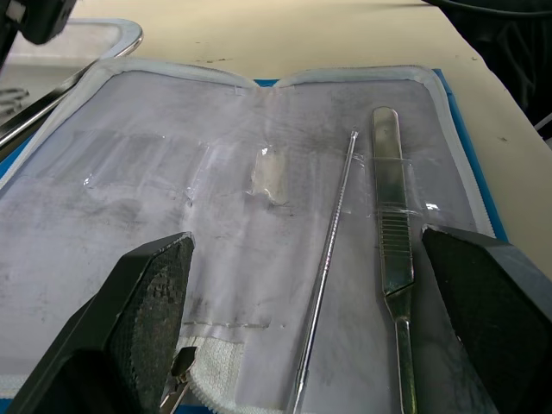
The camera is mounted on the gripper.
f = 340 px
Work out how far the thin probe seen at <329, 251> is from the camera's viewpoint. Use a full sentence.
The thin probe seen at <329, 251> has a depth from the camera of 4.0 in.

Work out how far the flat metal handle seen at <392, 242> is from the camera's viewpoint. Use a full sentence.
The flat metal handle seen at <392, 242> has a depth from the camera of 4.0 in.

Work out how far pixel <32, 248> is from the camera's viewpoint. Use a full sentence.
Pixel <32, 248> has a depth from the camera of 4.1 in.

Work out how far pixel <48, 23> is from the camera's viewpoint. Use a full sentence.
Pixel <48, 23> has a depth from the camera of 5.7 in.

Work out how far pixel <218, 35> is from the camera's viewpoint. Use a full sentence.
Pixel <218, 35> has a depth from the camera of 9.8 in.

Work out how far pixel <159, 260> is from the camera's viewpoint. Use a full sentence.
Pixel <159, 260> has a depth from the camera of 2.9 in.

